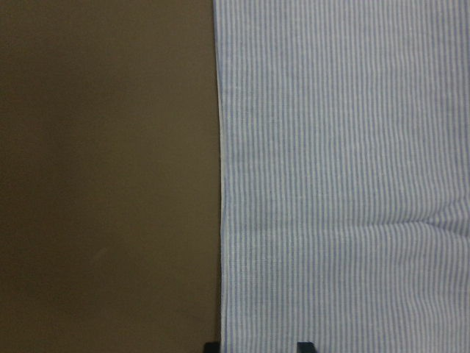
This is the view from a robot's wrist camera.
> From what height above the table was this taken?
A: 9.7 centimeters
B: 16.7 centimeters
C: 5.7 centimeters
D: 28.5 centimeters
B: 16.7 centimeters
